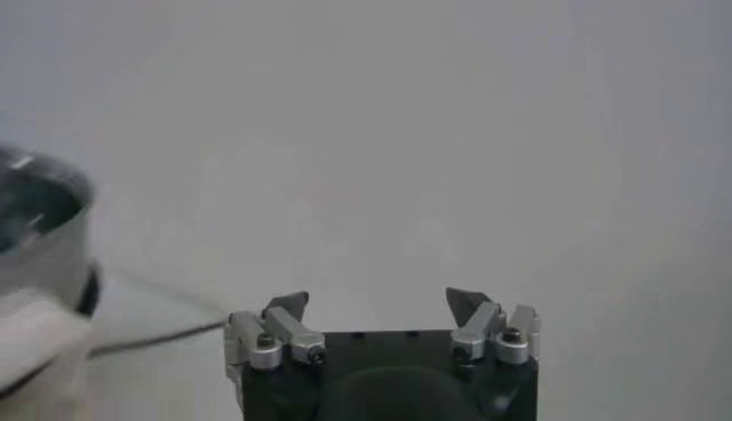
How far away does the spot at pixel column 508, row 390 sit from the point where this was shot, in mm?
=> About 132 mm
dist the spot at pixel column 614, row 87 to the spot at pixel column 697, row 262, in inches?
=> About 7.1 in
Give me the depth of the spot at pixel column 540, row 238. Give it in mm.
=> About 372 mm
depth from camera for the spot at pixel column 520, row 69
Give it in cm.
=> About 35.0 cm
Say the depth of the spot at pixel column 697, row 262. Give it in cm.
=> About 34.6 cm
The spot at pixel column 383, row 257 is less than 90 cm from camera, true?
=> Yes
